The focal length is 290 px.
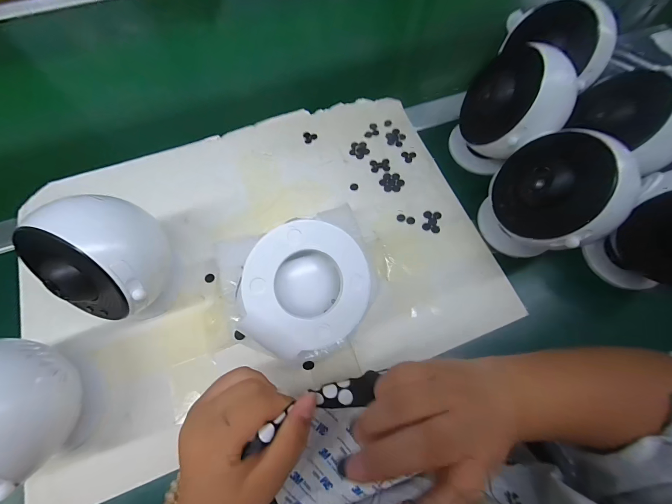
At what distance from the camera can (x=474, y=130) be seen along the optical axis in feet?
1.069

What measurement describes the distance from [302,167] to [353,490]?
13.23 inches

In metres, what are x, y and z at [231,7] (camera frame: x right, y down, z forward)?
(-0.349, -0.814, 0.974)

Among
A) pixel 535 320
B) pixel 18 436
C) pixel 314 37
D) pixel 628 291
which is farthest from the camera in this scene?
pixel 314 37

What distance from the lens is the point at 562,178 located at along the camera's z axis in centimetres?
24.7

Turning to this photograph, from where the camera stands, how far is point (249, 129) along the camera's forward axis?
38.6 centimetres

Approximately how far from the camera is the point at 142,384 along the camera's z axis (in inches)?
11.34

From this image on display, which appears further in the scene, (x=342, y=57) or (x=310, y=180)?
(x=342, y=57)

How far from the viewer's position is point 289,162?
1.217ft

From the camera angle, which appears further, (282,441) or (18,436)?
(18,436)

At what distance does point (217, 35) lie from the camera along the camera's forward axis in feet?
3.320

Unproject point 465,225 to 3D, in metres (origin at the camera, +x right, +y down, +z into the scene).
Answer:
(0.152, -0.031, 0.341)

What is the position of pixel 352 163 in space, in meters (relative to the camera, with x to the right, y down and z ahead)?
(0.021, -0.113, 0.374)

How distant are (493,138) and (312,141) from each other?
0.701 feet

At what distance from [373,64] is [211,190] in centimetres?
97.9

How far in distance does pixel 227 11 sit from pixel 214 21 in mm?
53

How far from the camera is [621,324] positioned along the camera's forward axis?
11.88 inches

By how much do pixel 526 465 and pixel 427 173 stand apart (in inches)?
12.32

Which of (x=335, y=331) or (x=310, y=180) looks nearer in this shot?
(x=335, y=331)

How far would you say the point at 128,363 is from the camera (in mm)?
286

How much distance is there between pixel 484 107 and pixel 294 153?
224 millimetres

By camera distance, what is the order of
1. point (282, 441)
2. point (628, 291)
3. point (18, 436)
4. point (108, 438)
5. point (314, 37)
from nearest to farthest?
point (282, 441), point (18, 436), point (108, 438), point (628, 291), point (314, 37)

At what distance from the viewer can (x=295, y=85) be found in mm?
1191
